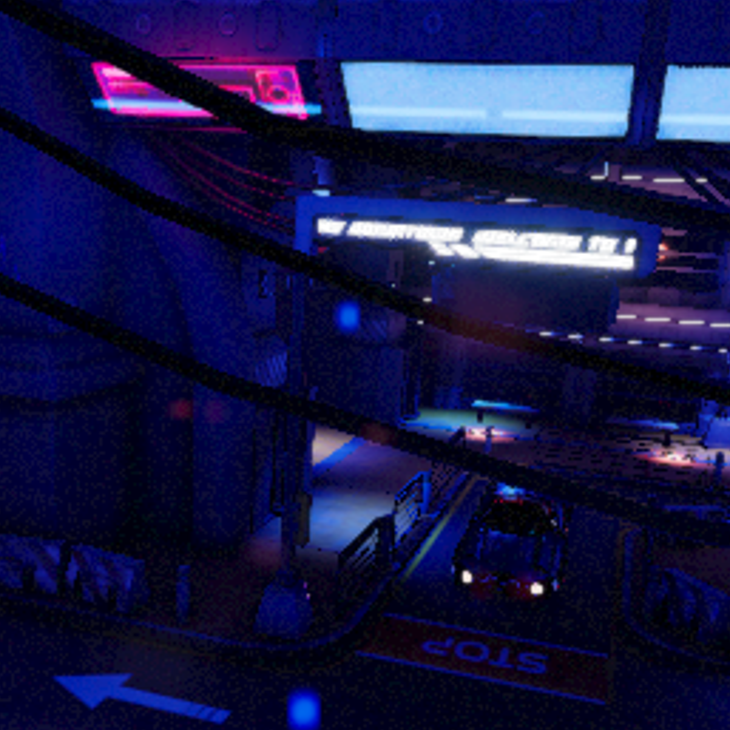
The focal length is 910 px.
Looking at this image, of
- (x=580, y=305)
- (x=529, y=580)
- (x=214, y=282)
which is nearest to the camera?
(x=580, y=305)

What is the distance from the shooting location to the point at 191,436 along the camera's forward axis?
62.3ft

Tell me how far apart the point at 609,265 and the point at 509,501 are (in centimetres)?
724

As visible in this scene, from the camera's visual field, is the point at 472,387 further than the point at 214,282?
Yes

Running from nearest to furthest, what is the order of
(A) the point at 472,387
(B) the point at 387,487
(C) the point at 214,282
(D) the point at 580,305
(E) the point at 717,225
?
1. (E) the point at 717,225
2. (D) the point at 580,305
3. (C) the point at 214,282
4. (B) the point at 387,487
5. (A) the point at 472,387

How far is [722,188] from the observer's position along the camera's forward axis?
15.1m

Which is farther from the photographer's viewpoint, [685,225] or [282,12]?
[282,12]

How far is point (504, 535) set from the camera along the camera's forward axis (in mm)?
18112

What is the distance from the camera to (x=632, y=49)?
46.3 ft

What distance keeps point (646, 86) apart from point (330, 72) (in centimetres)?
492

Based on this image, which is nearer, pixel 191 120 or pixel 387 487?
pixel 191 120

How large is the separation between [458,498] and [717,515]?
6.58 metres

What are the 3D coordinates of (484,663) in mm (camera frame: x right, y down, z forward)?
(2019, 5154, 15059)

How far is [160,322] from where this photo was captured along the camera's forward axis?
1886 cm

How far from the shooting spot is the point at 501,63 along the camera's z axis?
14.7 m

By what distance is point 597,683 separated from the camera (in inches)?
577

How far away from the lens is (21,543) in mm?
16181

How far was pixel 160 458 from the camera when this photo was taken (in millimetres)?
19276

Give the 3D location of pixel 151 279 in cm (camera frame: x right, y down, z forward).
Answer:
(-439, -161, 1880)

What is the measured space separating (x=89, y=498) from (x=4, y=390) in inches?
113

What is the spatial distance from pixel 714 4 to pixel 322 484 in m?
14.9

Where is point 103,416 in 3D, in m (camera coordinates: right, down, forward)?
(-5.31, 1.13, 18.19)

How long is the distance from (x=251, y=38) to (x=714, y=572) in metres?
14.3
